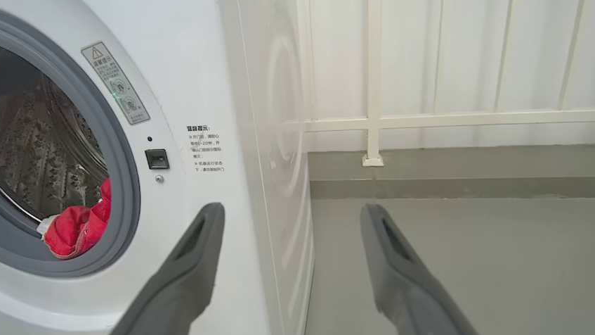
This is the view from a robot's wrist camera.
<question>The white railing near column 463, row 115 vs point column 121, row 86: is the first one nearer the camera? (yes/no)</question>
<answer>No.</answer>
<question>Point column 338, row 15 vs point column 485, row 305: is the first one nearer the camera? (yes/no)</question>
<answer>No.</answer>
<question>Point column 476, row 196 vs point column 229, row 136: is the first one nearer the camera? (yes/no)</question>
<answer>No.</answer>
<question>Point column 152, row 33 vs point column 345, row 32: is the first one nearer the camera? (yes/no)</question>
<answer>Yes.</answer>
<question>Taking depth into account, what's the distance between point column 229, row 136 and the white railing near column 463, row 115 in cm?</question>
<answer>About 96.7 cm.</answer>
